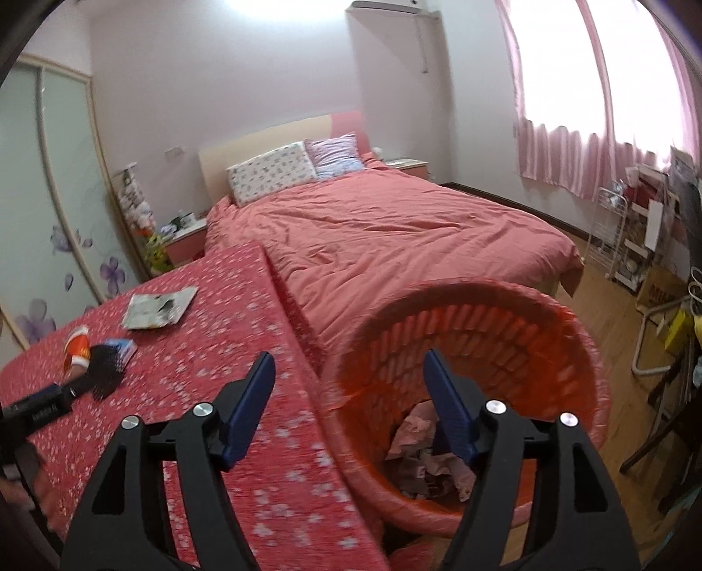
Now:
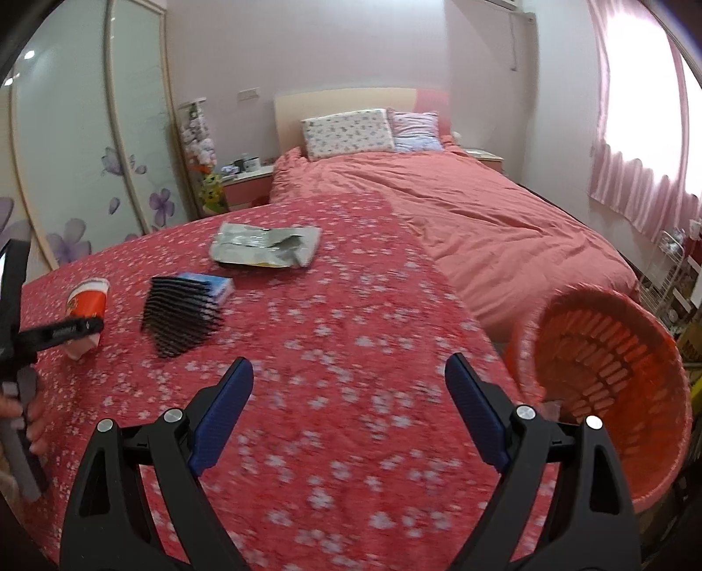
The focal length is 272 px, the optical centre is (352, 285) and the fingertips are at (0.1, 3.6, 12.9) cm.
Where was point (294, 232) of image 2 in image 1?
[171, 297]
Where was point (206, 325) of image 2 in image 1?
[119, 374]
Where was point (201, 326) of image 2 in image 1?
[117, 376]
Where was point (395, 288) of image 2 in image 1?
[232, 328]
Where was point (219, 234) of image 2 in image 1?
[129, 306]
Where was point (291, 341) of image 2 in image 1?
[163, 378]
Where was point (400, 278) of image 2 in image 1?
[239, 319]
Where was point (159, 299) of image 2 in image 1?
[93, 362]
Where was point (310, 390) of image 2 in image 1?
[167, 408]
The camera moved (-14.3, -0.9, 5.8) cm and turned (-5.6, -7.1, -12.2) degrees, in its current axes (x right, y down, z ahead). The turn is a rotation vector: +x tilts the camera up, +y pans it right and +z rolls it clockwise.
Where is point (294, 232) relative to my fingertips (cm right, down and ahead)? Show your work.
In image 1: (171, 297)
Lens distortion: too large to triangulate
Depth by eye ≈ 28.9 cm
Right of the camera ≈ -6.3 cm
Down from the camera ≈ -5.8 cm
Offset = (right, down, depth) - fingertips = (-6.3, -5.8, 28.9) - (0.1, 3.6, 12.9) = (-6.4, -9.4, 16.0) cm
Would closing now pinch that exact spot? no
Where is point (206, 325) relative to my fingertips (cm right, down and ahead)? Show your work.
In image 1: (119, 374)
Lens distortion: too large to triangulate
Depth by eye ≈ 21.0 cm
Right of the camera ≈ -12.7 cm
Down from the camera ≈ 3.4 cm
Offset = (right, down, depth) - fingertips = (-12.7, 3.4, 21.0) - (0.1, 3.6, 12.9) = (-12.8, -0.2, 8.1) cm
Would closing now pinch that exact spot? no
